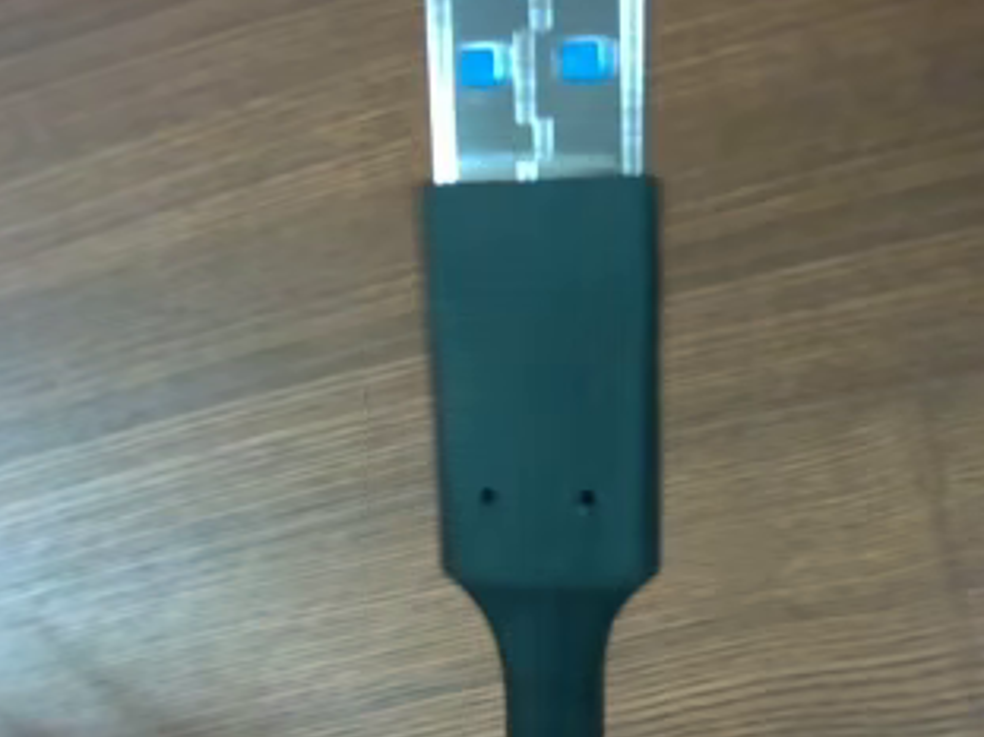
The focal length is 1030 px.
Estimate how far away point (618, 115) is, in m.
0.07
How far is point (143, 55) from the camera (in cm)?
33.0
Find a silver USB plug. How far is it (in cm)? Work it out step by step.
Position in the image: (539, 7)
Endpoints: (428, 67), (643, 57)
Size in pixels = √((643 − 428)² + (67 − 57)²) = 215 px
Actual size ≈ 1.6 cm
Distance from the camera = focal length × actual size ÷ size in pixels = 1030 × 1.6 ÷ 215 = 7.7 cm
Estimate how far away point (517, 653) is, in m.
0.08
